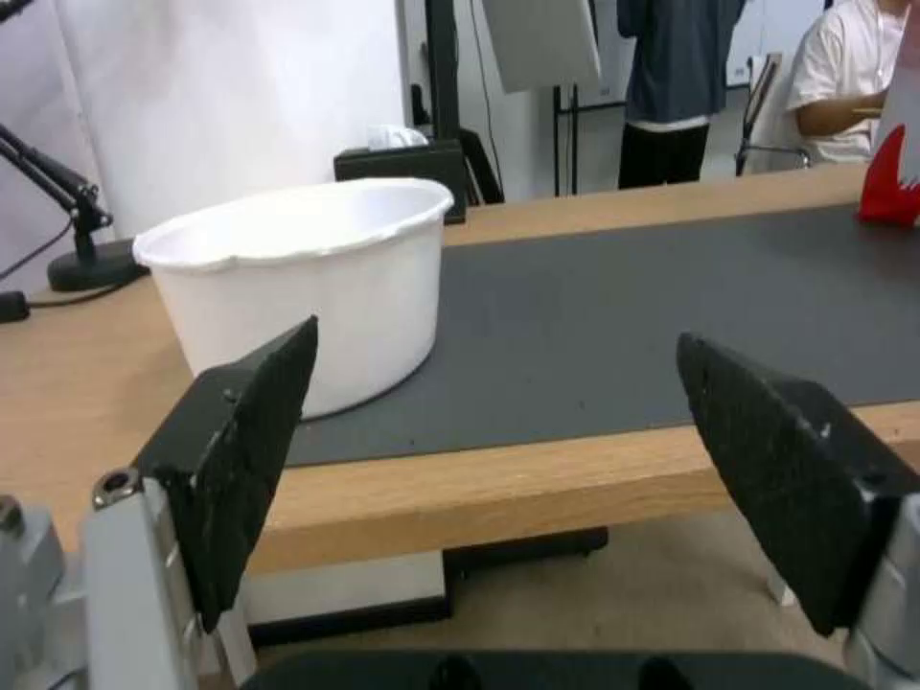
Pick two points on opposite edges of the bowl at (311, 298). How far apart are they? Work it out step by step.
Physical size ≈ 18.5 cm
Opposite edges: (176, 335), (441, 263)
Apparent size = sqrt((441 - 176)^2 + (335 - 263)^2) = 275 px
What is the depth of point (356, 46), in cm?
79.3
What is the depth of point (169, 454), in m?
0.081
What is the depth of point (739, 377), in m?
0.099
